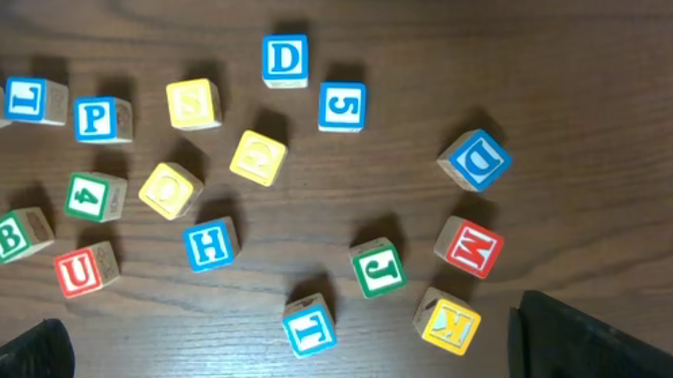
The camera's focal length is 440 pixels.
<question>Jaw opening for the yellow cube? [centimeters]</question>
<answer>3.5 centimetres</answer>
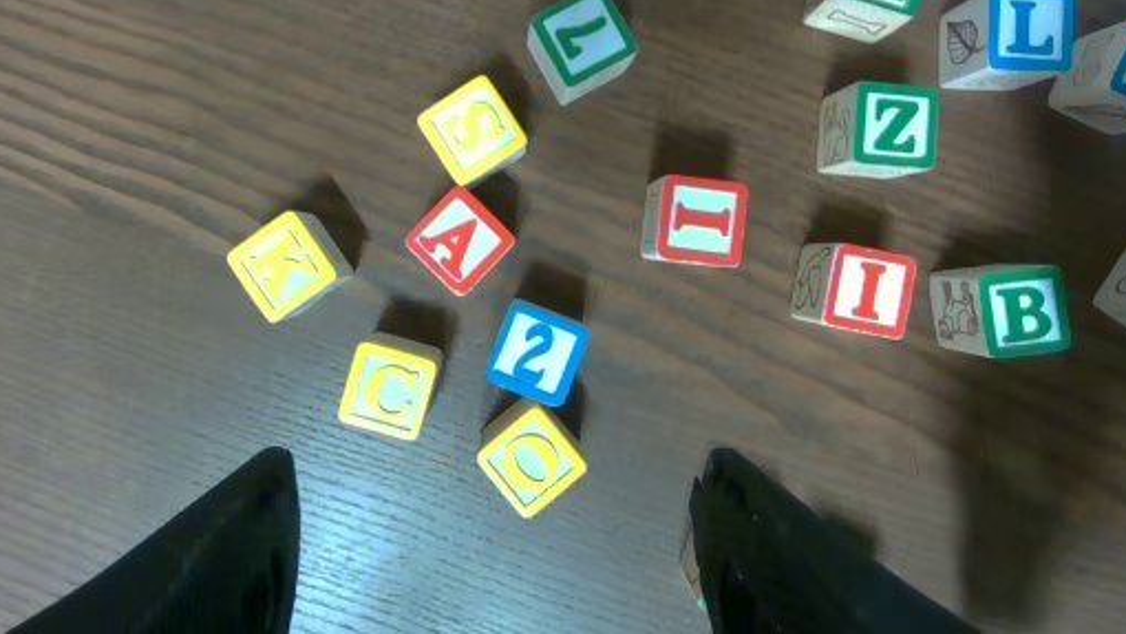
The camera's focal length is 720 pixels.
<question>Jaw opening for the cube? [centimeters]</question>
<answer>3.0 centimetres</answer>
